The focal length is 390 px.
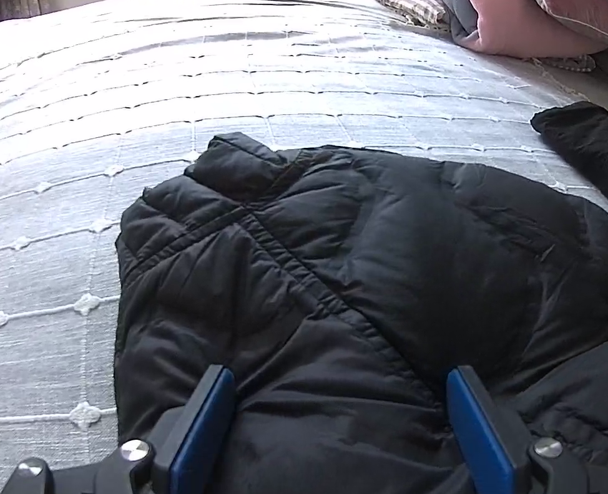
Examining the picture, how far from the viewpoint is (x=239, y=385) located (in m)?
0.116

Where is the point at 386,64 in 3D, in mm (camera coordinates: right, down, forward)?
(120, -285, 539)

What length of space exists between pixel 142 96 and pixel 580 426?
19.41 inches

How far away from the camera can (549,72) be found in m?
0.702

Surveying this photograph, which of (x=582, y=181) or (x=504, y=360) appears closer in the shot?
(x=504, y=360)

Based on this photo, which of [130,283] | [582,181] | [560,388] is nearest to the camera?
[560,388]

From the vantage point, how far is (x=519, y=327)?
12.8 centimetres

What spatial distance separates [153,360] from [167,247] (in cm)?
4.6

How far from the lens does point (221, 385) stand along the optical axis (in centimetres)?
10.4

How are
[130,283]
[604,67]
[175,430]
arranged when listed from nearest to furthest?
[175,430] → [130,283] → [604,67]

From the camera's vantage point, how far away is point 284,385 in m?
0.113

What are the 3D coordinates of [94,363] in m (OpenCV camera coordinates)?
(-0.118, 0.062, 0.184)

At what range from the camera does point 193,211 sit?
0.155m

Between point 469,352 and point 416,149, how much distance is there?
28.0cm

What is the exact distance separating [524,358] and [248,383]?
10.2 cm

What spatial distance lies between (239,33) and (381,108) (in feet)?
1.165

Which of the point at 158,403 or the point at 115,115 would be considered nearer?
the point at 158,403

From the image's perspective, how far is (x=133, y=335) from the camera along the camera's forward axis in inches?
5.24

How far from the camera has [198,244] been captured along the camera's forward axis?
0.470 ft

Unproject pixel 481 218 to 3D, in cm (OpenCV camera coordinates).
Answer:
(7.3, -1.3, 14.8)

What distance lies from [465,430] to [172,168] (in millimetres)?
293

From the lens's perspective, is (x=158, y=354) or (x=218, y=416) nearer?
(x=218, y=416)

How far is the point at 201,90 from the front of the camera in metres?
0.421
